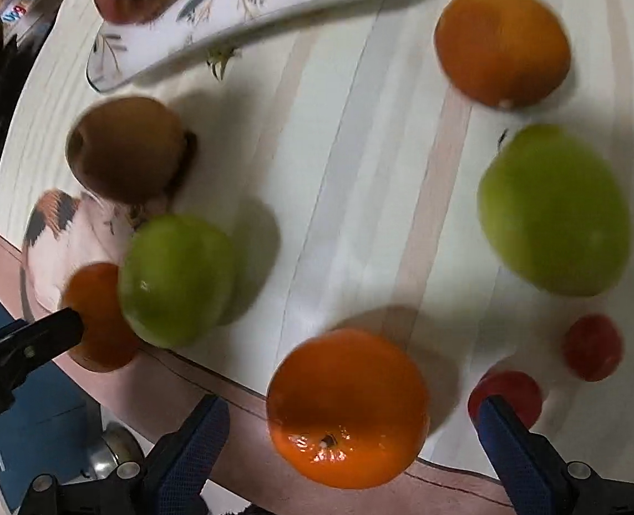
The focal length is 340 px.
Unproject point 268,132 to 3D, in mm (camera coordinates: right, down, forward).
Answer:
(-25, -64, 165)

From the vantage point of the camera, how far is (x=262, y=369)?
0.528 ft

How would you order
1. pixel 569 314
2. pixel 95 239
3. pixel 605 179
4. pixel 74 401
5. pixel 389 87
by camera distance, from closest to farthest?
pixel 605 179 → pixel 569 314 → pixel 389 87 → pixel 95 239 → pixel 74 401

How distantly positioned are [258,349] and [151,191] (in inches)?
4.08

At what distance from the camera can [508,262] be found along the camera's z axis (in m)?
0.10

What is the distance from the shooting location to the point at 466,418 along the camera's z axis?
12.5 centimetres

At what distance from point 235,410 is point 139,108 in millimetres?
166

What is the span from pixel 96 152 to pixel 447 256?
0.557ft

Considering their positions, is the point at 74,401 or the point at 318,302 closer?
the point at 318,302

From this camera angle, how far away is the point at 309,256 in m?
0.15

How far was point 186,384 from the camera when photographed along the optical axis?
17.8 cm

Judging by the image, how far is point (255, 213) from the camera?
0.17m

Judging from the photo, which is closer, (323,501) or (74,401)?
(323,501)

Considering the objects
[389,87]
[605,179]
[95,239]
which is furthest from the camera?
[95,239]

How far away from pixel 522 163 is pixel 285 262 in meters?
0.11

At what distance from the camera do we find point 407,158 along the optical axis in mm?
140

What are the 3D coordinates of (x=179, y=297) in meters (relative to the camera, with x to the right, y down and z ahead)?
(-0.055, 0.014, 0.129)

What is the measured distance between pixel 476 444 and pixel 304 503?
98mm

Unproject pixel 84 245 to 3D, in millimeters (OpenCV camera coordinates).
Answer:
(-181, -16, 222)

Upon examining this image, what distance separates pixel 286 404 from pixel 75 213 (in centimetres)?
24.2

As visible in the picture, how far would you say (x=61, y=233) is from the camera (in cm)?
24.0

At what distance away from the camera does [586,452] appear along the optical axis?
0.333 ft
